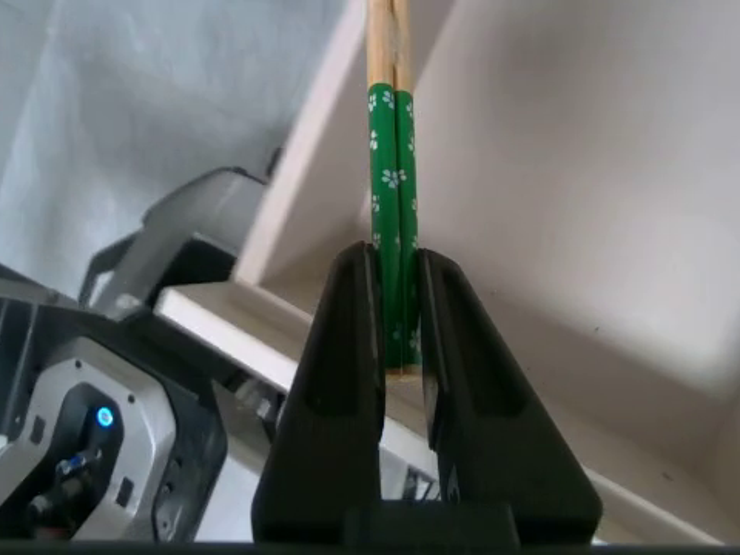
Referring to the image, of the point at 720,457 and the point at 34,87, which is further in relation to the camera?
the point at 34,87

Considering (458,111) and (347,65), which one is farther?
(458,111)

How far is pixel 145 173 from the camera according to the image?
39.25 inches

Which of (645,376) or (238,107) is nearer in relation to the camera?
(645,376)

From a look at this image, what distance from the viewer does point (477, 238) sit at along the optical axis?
42.7 cm

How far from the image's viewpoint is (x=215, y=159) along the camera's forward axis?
935 millimetres

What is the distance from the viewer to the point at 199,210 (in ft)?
2.17

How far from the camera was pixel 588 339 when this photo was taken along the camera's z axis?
409 mm

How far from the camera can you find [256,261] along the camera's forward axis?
334 mm

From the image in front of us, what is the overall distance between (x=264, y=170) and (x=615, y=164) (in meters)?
0.64

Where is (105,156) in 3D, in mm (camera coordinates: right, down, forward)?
(-548, -251, 1026)

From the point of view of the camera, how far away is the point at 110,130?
1008mm

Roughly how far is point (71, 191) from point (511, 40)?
3.336 feet

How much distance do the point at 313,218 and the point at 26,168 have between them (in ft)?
3.43

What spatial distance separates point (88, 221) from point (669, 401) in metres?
1.11

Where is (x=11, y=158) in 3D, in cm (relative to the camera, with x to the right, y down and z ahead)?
(-79.0, -26.4, 108.3)

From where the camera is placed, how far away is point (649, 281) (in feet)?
1.29
